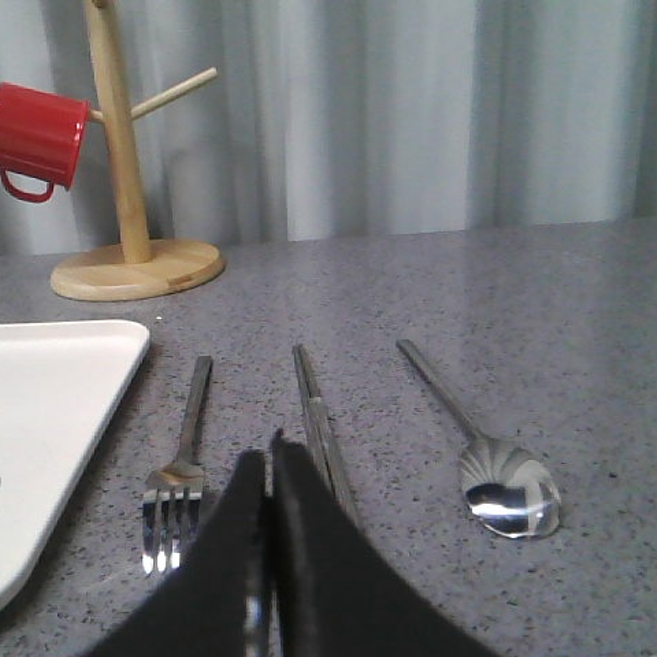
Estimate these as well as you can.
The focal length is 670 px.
**From the camera's view, is it untrue that the spoon near (x=509, y=492) is not to the left of the slim silver utensil near (x=325, y=451)?**
No

**If the gripper must move away from the spoon near (x=509, y=492), should it shift left or right in this view?**
Left

**To place a cup beside the slim silver utensil near (x=325, y=451) on the side away from the fork near (x=175, y=485), should it go right or left of the slim silver utensil near (x=325, y=451) in the image?**
Right

